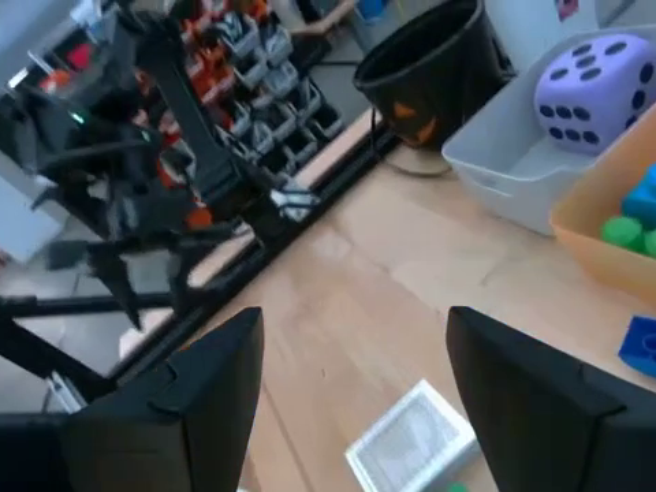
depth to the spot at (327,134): 2.31 meters
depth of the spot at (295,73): 2.16 meters
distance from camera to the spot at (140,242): 0.42 meters
